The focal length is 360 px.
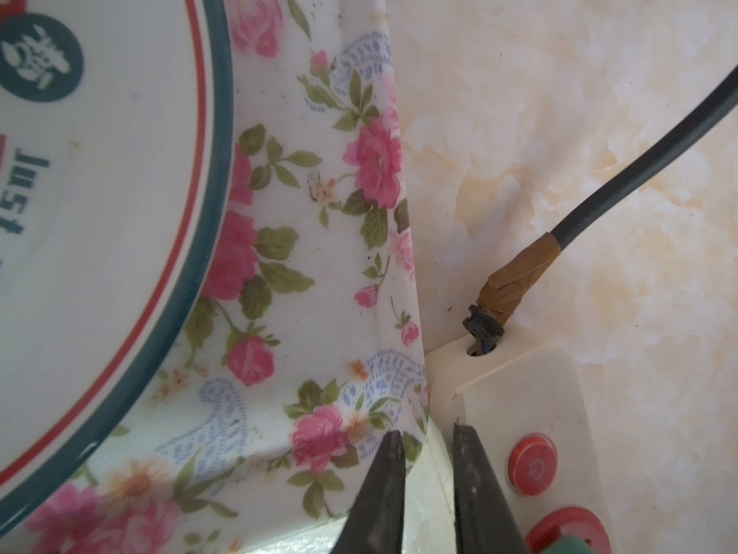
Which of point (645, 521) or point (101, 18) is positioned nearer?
point (101, 18)

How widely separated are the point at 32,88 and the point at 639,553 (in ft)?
0.855

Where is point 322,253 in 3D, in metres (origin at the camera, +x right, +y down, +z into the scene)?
(-0.013, -0.007, 0.113)

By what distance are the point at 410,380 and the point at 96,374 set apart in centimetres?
7.5

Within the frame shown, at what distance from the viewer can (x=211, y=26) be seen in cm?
8.1

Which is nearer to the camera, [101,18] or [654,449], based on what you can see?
[101,18]

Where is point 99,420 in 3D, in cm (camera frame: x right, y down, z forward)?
(-5.6, 2.8, 8.7)

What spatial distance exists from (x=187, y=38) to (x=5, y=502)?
9.7 centimetres

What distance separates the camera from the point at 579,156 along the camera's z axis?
12.9 cm

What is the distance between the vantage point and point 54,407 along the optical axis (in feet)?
0.294

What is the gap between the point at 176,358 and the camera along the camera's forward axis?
0.110 meters

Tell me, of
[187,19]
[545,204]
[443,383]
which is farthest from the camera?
[545,204]

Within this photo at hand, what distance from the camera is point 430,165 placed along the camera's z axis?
0.393ft

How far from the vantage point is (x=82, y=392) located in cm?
8.9

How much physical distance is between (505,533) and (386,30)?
4.43 inches

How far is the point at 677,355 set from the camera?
146mm

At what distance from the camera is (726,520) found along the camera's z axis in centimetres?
15.9

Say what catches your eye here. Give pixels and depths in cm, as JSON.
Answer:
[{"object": "power strip", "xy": [517, 388], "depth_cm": 10.1}, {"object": "flowered tray", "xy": [307, 289], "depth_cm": 11.3}, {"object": "red button", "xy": [531, 465], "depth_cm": 10.1}, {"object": "plate", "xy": [49, 223], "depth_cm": 9.5}]
